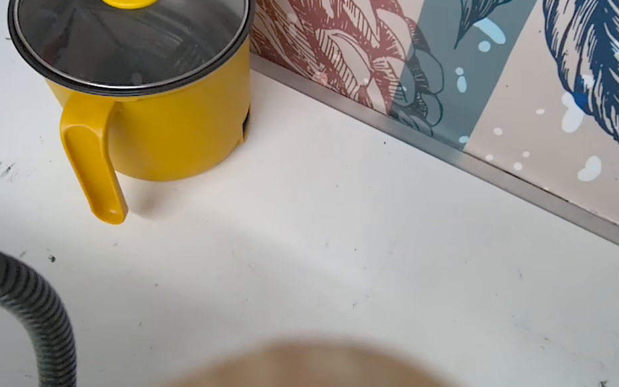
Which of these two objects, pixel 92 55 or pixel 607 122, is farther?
pixel 607 122

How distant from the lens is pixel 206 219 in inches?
15.70

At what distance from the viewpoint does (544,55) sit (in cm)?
38.3

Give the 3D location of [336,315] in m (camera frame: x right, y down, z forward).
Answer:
(0.023, 0.094, 0.362)

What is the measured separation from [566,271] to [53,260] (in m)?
0.443

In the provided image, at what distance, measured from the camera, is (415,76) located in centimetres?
45.5

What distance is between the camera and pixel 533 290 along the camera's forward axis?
1.266ft

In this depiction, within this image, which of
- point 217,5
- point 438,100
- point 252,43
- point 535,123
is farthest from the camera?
point 252,43

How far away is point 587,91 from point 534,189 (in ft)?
0.345

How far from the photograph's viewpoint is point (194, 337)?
346 millimetres

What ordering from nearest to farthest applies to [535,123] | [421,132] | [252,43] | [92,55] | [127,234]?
[92,55] < [127,234] < [535,123] < [421,132] < [252,43]

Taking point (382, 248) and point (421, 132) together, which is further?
point (421, 132)

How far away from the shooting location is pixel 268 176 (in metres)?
0.426

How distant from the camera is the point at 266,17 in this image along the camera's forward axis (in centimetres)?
49.5

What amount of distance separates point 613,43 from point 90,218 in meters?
0.444

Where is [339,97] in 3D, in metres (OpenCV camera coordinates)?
(0.033, -0.095, 0.500)

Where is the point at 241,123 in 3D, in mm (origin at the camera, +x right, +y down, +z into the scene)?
(-61, -57, 417)

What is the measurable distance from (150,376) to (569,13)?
408mm

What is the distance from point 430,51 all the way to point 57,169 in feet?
1.169

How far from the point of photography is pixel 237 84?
1.230ft

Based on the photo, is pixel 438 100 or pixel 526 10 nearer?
pixel 526 10

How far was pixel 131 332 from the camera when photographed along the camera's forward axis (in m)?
0.345

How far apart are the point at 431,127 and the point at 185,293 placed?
295 mm
